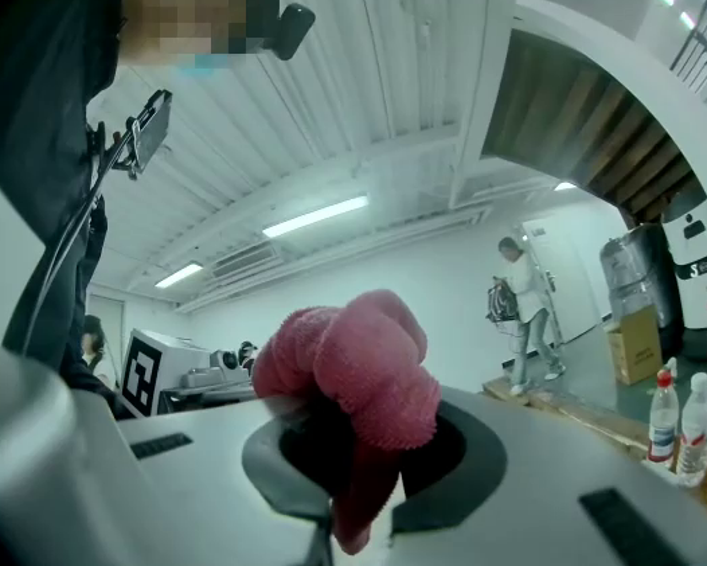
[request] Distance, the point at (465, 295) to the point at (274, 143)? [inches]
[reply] About 116.2 inches
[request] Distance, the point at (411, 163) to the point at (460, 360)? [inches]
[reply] About 104.6 inches
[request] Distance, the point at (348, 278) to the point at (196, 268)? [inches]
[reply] About 90.3 inches
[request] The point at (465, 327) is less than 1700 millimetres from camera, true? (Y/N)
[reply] N
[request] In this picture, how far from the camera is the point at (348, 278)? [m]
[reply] About 3.216 metres
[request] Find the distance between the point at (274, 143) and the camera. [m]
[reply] About 1.520 metres
